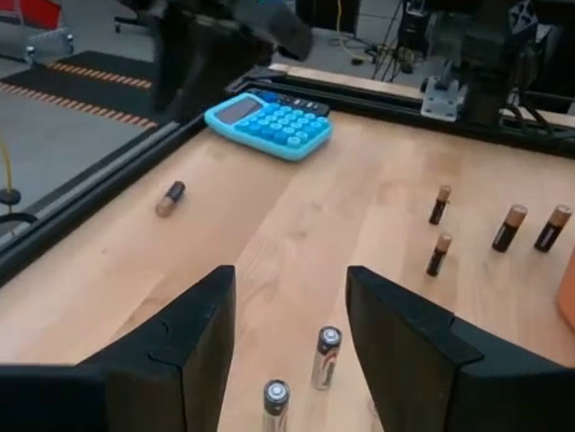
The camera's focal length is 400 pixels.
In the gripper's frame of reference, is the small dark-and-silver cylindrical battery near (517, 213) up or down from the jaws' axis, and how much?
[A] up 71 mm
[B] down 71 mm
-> B
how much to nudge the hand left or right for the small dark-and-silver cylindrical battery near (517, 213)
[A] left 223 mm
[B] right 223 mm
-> B
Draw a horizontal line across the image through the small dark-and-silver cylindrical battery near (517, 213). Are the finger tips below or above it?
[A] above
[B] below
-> B
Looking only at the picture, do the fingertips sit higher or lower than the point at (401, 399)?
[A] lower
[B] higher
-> B
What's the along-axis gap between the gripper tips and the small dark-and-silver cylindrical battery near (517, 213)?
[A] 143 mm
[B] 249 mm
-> B
